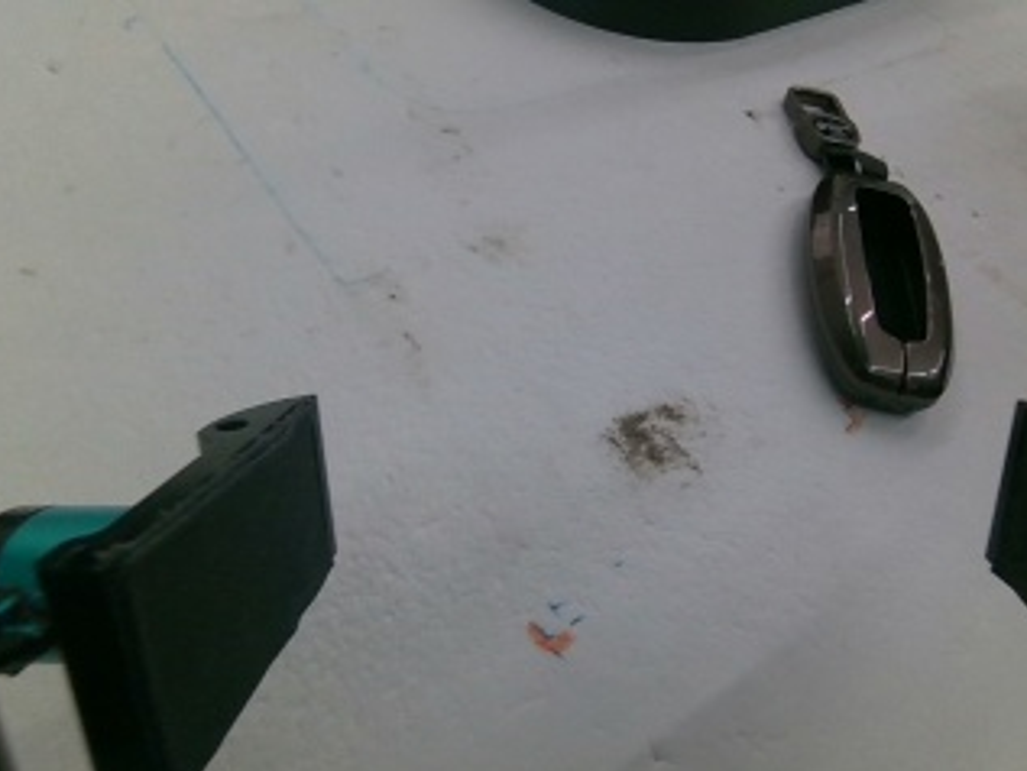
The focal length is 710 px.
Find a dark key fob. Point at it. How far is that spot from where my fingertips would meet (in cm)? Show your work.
Where the fingertips would meet: pixel (650, 435), depth ~ 11.4 cm
Dark key fob: pixel (879, 273), depth ~ 19.8 cm
Forward = object depth - fingertip depth = 19.8 - 11.4 = 8.4 cm
Right of the fingertips ~ 7.2 cm
Down from the fingertips ~ -4.0 cm
Straight-line distance = sqrt(forward**2 + right**2 + down**2) = sqrt(8.4**2 + 7.2**2 + (-4.0)**2) = 11.8 cm
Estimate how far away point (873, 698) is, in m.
0.14
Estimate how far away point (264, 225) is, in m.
0.19
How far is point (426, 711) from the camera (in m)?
0.13
